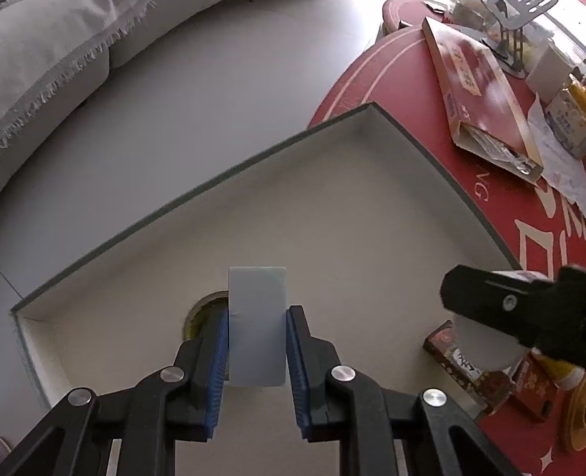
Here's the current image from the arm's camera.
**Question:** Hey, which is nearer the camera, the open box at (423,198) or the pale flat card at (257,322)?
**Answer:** pale flat card

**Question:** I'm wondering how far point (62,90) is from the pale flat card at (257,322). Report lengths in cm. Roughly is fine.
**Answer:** 71

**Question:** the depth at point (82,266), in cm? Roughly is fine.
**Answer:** 14

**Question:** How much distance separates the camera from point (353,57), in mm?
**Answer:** 1034

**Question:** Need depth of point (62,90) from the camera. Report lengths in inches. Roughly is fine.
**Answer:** 19

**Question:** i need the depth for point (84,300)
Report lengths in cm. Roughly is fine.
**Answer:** 15

